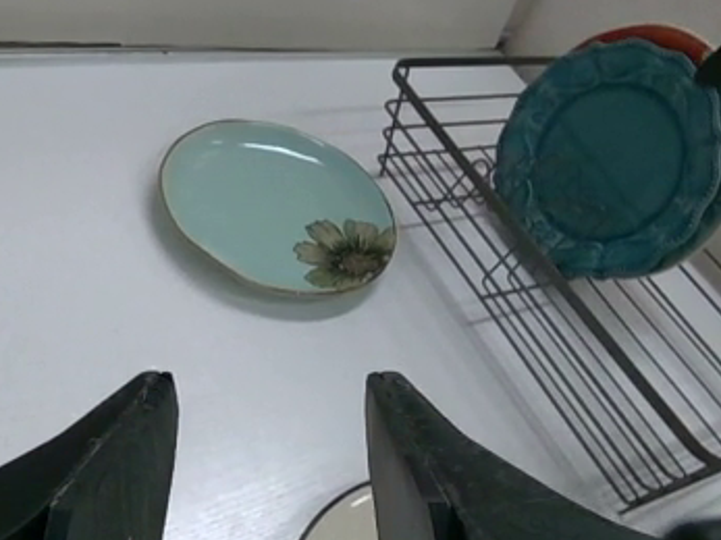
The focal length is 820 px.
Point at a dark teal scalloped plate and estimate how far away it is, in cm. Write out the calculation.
Location: (609, 150)
Opposite edges: (547, 71), (687, 241)
Size in pixels = sqrt((687 - 547)^2 + (241 - 71)^2) = 220 px
Real size ≈ 19.4 cm
Distance from the camera = focal length * real size / size in pixels = 820 * 19.4 / 220 = 72.3 cm
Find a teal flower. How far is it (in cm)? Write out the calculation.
Location: (350, 254)
Opposite edges: (298, 255), (389, 255)
Size in pixels = 389 - 298 = 91 px
Real size ≈ 7.6 cm
Distance from the camera = focal length * real size / size in pixels = 820 * 7.6 / 91 = 68.5 cm
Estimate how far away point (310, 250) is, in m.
0.652
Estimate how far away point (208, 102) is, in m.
0.742
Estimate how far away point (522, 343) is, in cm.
67.2
